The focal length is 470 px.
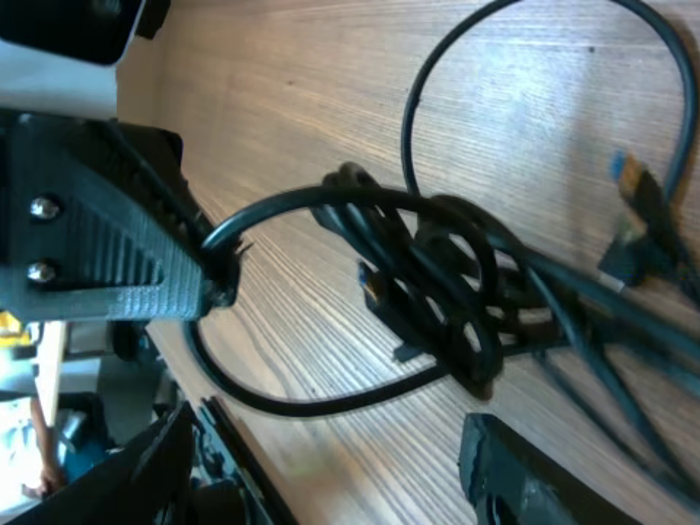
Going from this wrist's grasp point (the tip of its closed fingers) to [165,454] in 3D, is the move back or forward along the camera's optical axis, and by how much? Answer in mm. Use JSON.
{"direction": "back", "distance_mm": 17}

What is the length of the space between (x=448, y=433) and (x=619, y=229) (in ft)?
0.57

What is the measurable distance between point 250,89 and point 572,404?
463mm

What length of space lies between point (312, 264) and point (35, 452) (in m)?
2.28

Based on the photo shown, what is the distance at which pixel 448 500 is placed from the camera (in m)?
0.33

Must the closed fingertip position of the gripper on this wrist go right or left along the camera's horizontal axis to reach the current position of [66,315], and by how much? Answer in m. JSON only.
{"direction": "left", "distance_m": 0.085}

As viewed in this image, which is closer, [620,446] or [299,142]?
[620,446]

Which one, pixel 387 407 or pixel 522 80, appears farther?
pixel 387 407

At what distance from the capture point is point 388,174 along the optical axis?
38.0cm

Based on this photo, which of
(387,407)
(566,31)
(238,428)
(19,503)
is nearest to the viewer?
(566,31)

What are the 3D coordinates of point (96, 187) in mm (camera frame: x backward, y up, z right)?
(-132, 21, -72)

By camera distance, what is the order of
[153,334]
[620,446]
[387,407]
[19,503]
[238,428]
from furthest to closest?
[19,503]
[153,334]
[238,428]
[387,407]
[620,446]

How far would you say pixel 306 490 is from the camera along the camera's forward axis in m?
0.45

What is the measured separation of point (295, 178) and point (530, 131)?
24.6cm

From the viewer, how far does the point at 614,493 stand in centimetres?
25.4

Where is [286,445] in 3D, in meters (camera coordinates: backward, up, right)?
(-0.480, -0.187, -0.065)

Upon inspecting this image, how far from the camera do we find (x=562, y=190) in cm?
27.7

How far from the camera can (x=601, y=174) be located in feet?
0.86

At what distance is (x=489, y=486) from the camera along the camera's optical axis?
84 mm

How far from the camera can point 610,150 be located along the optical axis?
0.847 ft

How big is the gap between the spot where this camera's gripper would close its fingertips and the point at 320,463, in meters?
0.38

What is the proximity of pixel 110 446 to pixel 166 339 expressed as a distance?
5.990 ft

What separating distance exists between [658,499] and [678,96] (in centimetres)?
19.9

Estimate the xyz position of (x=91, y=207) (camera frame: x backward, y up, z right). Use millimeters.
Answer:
(-134, 16, -75)

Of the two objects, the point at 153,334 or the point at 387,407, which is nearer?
the point at 387,407

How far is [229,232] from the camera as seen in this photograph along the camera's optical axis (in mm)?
124

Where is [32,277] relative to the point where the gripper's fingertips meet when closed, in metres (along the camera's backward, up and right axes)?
(-0.048, 0.030, -0.095)
